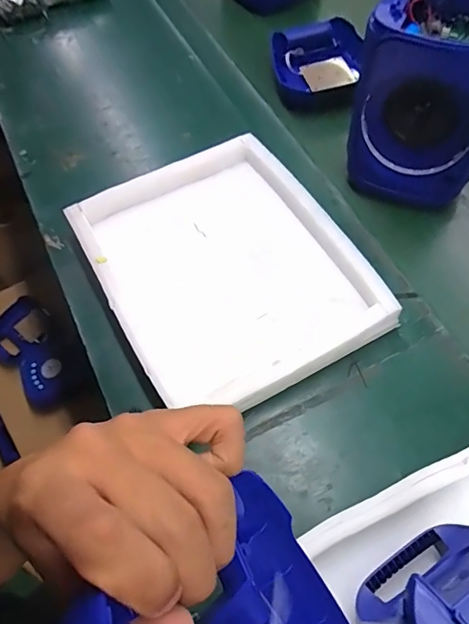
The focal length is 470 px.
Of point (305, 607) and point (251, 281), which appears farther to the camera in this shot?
point (251, 281)

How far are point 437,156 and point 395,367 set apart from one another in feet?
0.98

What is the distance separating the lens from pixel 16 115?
832mm

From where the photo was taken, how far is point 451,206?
0.69m

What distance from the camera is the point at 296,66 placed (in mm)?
847

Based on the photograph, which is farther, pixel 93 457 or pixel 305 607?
pixel 305 607

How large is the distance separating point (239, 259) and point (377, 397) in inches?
9.90

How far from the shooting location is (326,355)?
1.689ft

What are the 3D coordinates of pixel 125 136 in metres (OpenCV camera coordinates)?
(-0.168, -0.271, 0.785)

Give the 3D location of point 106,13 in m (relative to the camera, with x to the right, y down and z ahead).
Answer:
(-0.249, -0.588, 1.024)

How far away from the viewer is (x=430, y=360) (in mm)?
547

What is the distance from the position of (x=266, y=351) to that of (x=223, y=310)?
0.08 m

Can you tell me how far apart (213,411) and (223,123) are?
2.014 feet

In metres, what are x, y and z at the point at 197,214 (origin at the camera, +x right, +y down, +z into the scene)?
(-0.048, -0.130, 0.664)

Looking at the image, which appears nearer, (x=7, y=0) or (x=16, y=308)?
(x=7, y=0)

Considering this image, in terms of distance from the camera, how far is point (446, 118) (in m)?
0.60

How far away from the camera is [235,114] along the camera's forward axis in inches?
29.48

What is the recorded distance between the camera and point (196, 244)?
633 mm

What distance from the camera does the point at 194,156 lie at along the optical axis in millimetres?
692

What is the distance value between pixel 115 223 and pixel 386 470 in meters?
0.46

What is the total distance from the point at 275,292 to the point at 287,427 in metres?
0.17

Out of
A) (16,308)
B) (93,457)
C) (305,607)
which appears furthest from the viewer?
(16,308)

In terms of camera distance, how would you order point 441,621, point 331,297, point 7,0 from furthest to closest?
point 7,0 > point 331,297 > point 441,621
